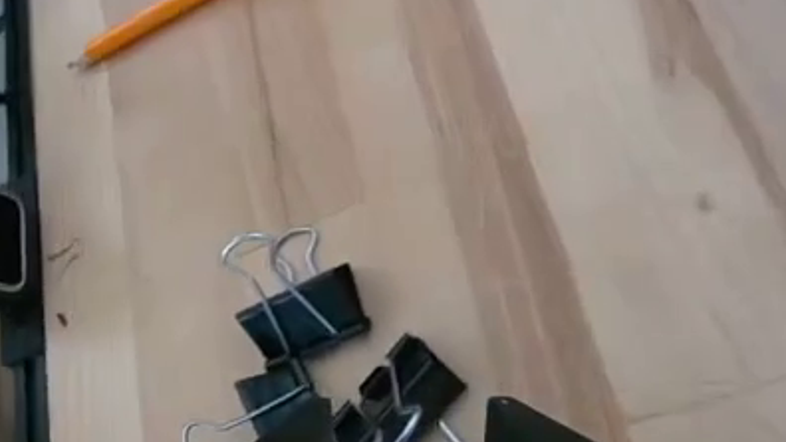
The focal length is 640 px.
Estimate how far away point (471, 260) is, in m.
0.164
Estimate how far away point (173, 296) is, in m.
0.209
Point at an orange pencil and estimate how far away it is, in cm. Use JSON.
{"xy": [139, 30], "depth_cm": 24.1}
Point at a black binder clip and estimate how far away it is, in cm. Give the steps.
Pixel: (308, 320)
Edges: (247, 307), (352, 270)
Span in pixels = √((352 - 247)² + (307 - 270)²) = 111 px
Physical span ≈ 3.1 cm
Distance from the camera = focal length × physical span / span in pixels = 640 × 3.1 / 111 = 17.9 cm
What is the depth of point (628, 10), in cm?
15.8
